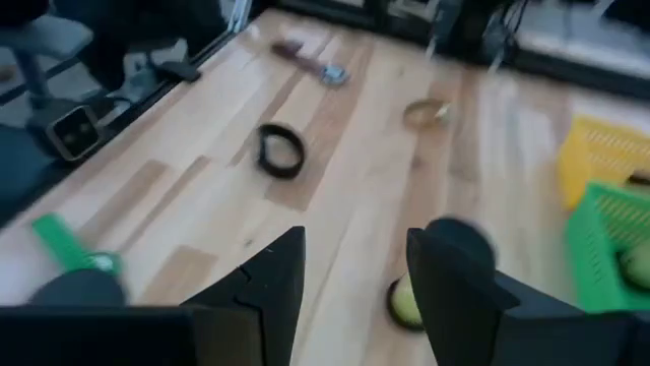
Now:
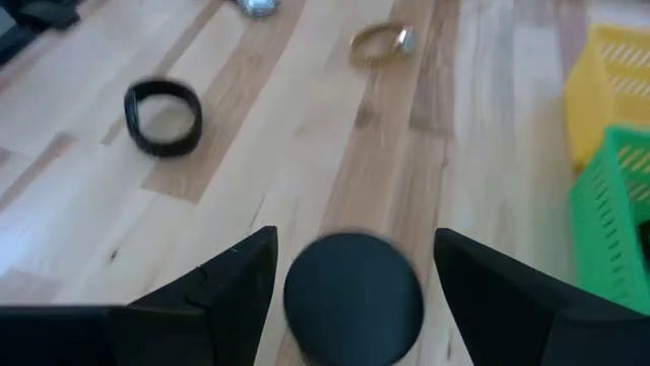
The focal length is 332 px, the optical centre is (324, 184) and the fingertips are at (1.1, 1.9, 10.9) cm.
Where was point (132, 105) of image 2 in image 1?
[262, 140]
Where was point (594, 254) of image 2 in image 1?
[583, 271]
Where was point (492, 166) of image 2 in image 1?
[509, 205]
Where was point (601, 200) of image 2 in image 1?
[588, 233]
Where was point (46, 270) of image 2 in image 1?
[203, 248]
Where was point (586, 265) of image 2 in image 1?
[578, 279]
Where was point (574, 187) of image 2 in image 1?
[568, 222]
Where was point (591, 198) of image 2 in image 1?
[581, 232]
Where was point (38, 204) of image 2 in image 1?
[191, 203]
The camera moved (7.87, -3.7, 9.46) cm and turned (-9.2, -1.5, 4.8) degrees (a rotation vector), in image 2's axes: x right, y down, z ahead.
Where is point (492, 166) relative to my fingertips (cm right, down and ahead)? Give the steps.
Same point in image 1: (509, 205)
Lens distortion: small
Without the rotation = (509, 205) rotated by (9.2, 1.5, -4.8) degrees = (521, 135)
Parallax in y = 135 - 166 = -31 px
Pixels from centre = 135 - 184 = -49 px
Depth = (focal length * move down - pixels from centre * move ahead) / parallax = (332 * (-3.7) - (-49) * 9.46) / (-31) = (-1228.4 - (-463.54)) / (-31) = -764.86 / (-31) = 24.7 cm
Right of the camera = (x - centre x) * depth / focal length = (492 - 324) * 24.7 / 332 = 12.5 cm
Down from the camera = (y - centre y) * depth / focal length = (166 - 184) * 24.7 / 332 = -1.3 cm
From the fingertips = (right, down, depth) - fingertips = (12.5, -1.3, 24.7) - (1.1, 1.9, 10.9) = (11.4, -3.2, 13.8) cm
Would closing now pinch that exact spot? no
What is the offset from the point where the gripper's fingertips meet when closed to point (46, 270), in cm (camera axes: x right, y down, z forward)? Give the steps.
Same point in image 1: (203, 248)
Lens distortion: small
Without the rotation = (203, 248) rotated by (9.2, 1.5, -4.8) degrees = (218, 203)
Parallax in x = 218 - 46 = 172 px
Pixels from centre = 218 - 324 = -106 px
Depth = (focal length * move right - pixels from centre * move ahead) / parallax = (332 * 7.87 - (-106) * 9.46) / 172 = (2612.84 - (-1002.76)) / 172 = 3615.6 / 172 = 21.0 cm
Right of the camera ≈ -17.8 cm
Down from the camera ≈ 5.5 cm
From the fingertips = (right, down, depth) - fingertips = (-17.8, 5.5, 21.0) - (1.1, 1.9, 10.9) = (-18.9, 3.6, 10.1) cm
Would closing now pinch that exact spot? no
